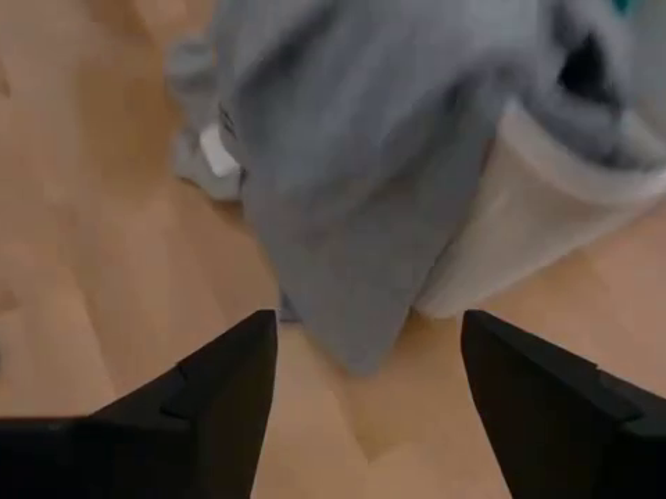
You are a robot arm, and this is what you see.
- How far away from the viewer does the spot at pixel [643, 74] sit? A rough figure will do.
- about 15 inches
- Who is nearer to the camera, the spot at pixel [70, 78] or the spot at pixel [564, 474]?
- the spot at pixel [564, 474]
- camera to the spot at pixel [82, 405] distance pls
A rough figure will do.
- about 12 inches
- Taking the spot at pixel [253, 412] as the closer one, how much farther is the spot at pixel [93, 248]? A rough figure will do.
- about 10 inches
- In this picture, how far from the camera is the spot at pixel [383, 397]? A rough figure will do.
- about 12 inches
- I need the actual distance from the spot at pixel [564, 474] to the spot at pixel [70, 78], not the on-screen one. A rough figure will do.
- about 19 inches
- How far off is the spot at pixel [82, 405] from the spot at pixel [643, 74]? A rough figure will do.
- about 20 inches
